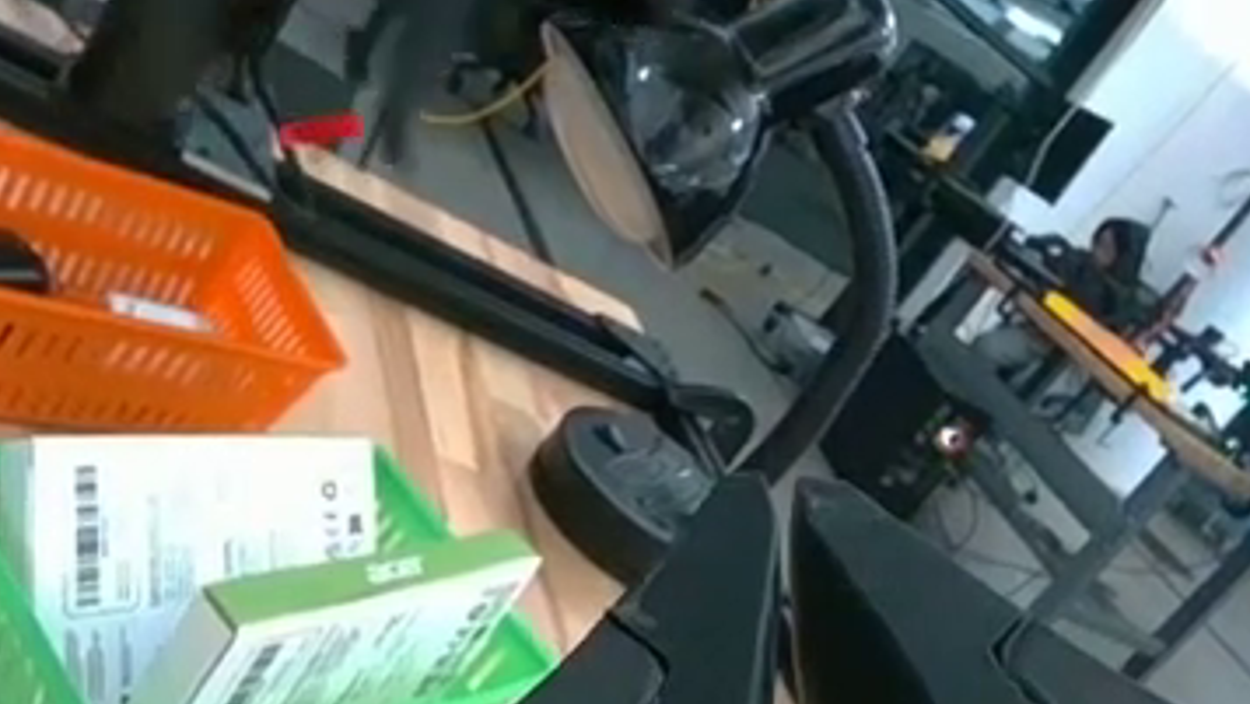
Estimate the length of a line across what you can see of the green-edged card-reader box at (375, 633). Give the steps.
Real size ≈ 11.3 cm
Edges: (133, 694), (517, 598)
Size in pixels = √((517 - 133)² + (694 - 598)²) = 396 px
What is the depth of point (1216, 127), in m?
4.421
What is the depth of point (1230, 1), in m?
4.374
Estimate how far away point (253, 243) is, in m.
0.501
